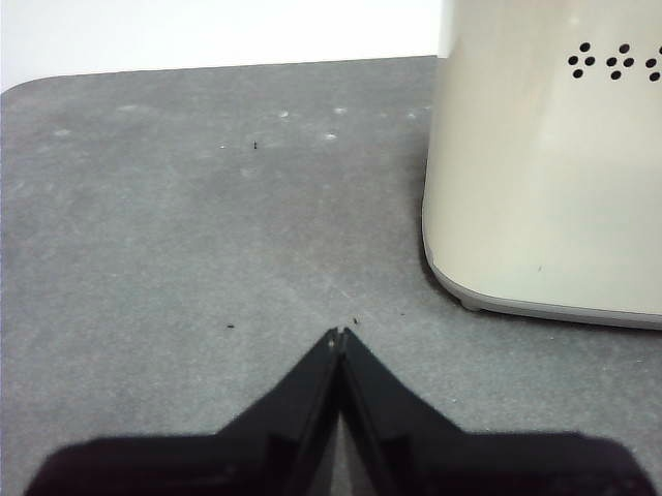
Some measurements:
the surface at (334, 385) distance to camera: 110 mm
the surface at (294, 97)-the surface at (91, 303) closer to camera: the surface at (91, 303)
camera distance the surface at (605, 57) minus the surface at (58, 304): -121 mm
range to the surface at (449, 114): 224 mm
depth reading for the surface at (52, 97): 593 mm
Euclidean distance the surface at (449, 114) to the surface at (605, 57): 70 mm
